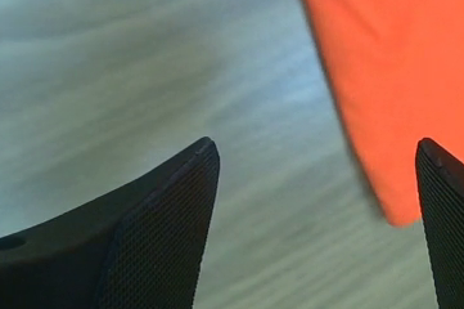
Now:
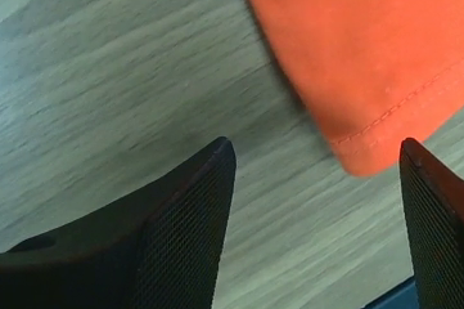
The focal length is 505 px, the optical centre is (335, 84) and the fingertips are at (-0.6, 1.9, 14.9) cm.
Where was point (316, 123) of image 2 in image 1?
[372, 187]
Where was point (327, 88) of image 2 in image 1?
[379, 158]
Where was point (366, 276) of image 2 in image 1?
out of view
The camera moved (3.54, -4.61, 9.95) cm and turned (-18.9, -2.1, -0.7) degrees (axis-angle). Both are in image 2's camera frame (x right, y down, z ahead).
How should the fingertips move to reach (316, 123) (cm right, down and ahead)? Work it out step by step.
Same point in image 1: (372, 187)
Lens distortion: small
Without the rotation = (372, 187) rotated by (18.9, 2.1, 0.7) degrees = (390, 19)
Parallax in y = 19 − 123 = -104 px
Pixels from centre = 19 − 84 = -65 px
Depth = (focal length × move down − pixels from centre × move ahead) ÷ parallax = (505 × (-4.61) − (-65) × 9.95) ÷ (-104) = (-2328.05 − (-646.75)) ÷ (-104) = -1681.3 ÷ (-104) = 16.2 cm
Right of the camera = (x − centre x) × depth ÷ focal length = (316 − 335) × 16.2 ÷ 505 = -0.6 cm
Down from the camera = (y − centre y) × depth ÷ focal length = (123 − 84) × 16.2 ÷ 505 = 1.3 cm
From the fingertips = (right, down, depth) − fingertips = (-0.6, 1.3, 16.2) − (-0.6, 1.9, 14.9) = (0.0, -0.6, 1.3) cm
Between the fingers? maybe
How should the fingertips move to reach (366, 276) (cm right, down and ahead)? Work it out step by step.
Same point in image 1: out of view, so can't triangulate
Depth by eye ≈ 22.3 cm
Right of the camera = (x − centre x) × depth ÷ focal length = (366 − 335) × 22.3 ÷ 505 = 1.4 cm
Down from the camera = (y − centre y) × depth ÷ focal length = (276 − 84) × 22.3 ÷ 505 = 8.5 cm
From the fingertips = (right, down, depth) − fingertips = (1.4, 8.5, 22.3) − (-0.6, 1.9, 14.9) = (2.0, 6.6, 7.4) cm
Between the fingers? no
